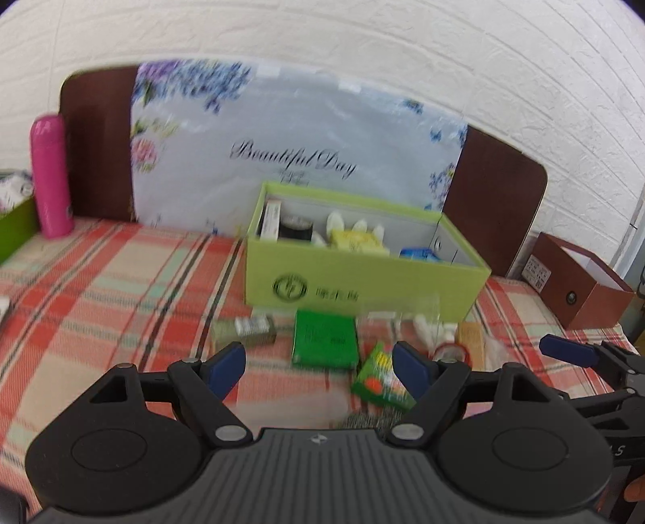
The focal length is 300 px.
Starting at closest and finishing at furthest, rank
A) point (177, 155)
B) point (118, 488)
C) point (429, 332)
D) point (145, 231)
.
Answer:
point (118, 488)
point (429, 332)
point (177, 155)
point (145, 231)

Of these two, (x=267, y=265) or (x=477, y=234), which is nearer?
(x=267, y=265)

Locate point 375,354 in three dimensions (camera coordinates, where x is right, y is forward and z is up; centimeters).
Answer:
(5.4, 27.6, -7.8)

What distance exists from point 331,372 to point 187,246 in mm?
261

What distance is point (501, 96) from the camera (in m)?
0.353

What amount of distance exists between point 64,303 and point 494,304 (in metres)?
0.594

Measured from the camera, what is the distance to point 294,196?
40.8cm

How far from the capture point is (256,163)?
1.260 feet

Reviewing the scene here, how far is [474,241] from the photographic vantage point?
476mm

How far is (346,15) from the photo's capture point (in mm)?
290

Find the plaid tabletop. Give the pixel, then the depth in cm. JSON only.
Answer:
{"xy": [113, 282], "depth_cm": 29.5}

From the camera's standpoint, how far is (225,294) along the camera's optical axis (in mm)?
325

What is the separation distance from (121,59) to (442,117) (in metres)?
0.482

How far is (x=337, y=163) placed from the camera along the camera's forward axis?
39.1 cm

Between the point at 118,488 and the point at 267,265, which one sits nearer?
the point at 118,488

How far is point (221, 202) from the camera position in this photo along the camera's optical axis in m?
0.413

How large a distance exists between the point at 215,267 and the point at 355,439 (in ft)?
1.105

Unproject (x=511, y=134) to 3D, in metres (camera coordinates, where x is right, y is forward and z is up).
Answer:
(0.326, 0.390, 0.233)
